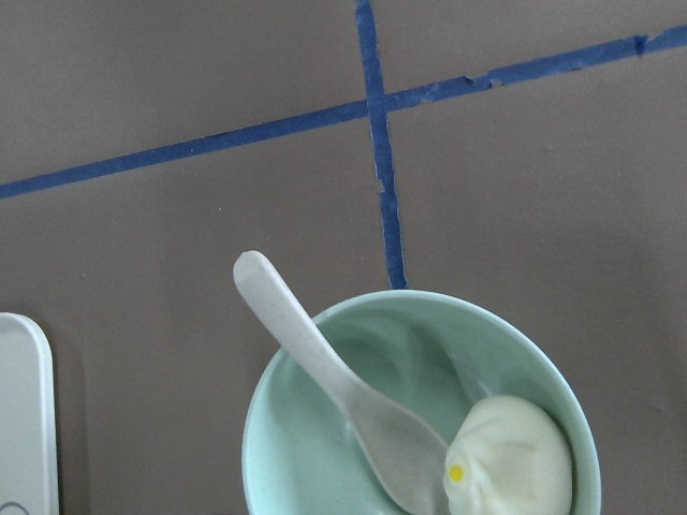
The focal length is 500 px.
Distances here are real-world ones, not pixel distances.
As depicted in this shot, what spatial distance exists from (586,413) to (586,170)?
113 millimetres

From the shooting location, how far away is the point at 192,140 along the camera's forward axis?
0.982 feet

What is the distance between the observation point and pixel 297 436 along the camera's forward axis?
22.8 centimetres

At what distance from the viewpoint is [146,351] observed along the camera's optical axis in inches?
11.58

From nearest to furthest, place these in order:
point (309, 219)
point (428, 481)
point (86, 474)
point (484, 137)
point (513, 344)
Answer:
point (513, 344), point (428, 481), point (484, 137), point (309, 219), point (86, 474)

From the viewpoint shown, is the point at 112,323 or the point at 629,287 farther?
the point at 112,323

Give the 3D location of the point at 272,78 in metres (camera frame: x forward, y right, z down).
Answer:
(0.288, -0.042, -0.103)

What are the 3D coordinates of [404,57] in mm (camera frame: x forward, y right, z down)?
(266, 32, -107)

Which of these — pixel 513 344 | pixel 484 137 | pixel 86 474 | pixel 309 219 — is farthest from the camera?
pixel 86 474

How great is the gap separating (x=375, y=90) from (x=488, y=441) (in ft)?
0.60

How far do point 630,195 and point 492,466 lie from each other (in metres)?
0.14

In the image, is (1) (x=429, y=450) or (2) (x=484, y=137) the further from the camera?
(2) (x=484, y=137)

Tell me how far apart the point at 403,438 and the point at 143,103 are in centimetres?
25.1

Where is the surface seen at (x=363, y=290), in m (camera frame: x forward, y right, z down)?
(0.261, 0.010, 0.018)

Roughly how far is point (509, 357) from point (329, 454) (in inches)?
3.83

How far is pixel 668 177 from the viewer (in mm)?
226

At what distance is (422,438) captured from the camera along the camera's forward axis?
0.745 ft

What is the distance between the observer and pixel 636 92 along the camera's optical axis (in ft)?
0.76

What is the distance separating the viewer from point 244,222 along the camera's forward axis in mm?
284

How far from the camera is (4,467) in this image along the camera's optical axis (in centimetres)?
30.8

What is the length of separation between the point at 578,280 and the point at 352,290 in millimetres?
109

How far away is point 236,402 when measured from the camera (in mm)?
275
